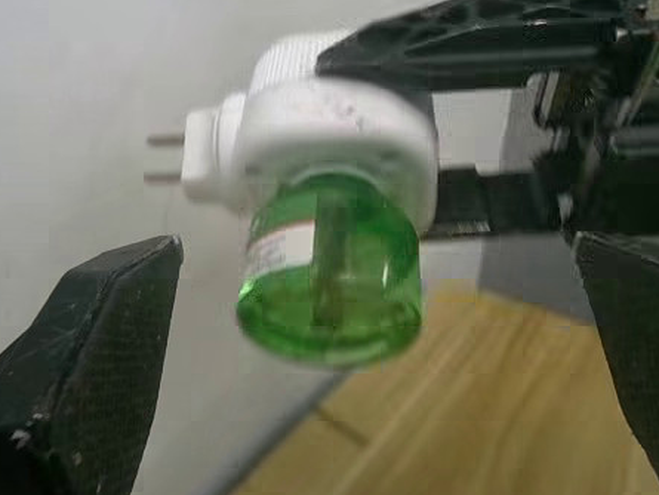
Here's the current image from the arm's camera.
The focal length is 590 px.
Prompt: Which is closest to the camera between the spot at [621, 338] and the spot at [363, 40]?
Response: Closer: the spot at [621, 338]

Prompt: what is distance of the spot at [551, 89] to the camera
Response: 143 millimeters or so.

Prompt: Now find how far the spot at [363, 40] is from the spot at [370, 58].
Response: Roughly 6 millimeters in a straight line.

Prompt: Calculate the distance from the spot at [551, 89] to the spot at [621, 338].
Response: Best guess: 77 millimeters.

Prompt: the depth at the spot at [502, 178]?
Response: 167 millimeters from the camera.

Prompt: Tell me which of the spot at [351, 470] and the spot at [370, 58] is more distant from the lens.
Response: The spot at [351, 470], I'd say.

